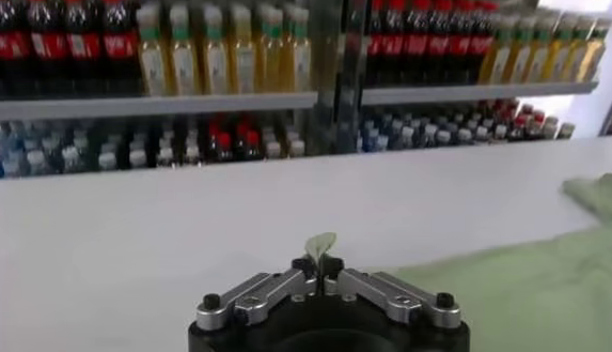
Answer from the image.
How far back from the shirt at pixel (551,286) is the spot at pixel (569,45) along the optical axis? In cm, please.
=> 84.4
Need depth of the spot at pixel (153,325) from the camera. In cm, please.
=> 22.0
Can you tell how far the spot at pixel (207,48) is from the camera? In cm, please.
=> 84.2
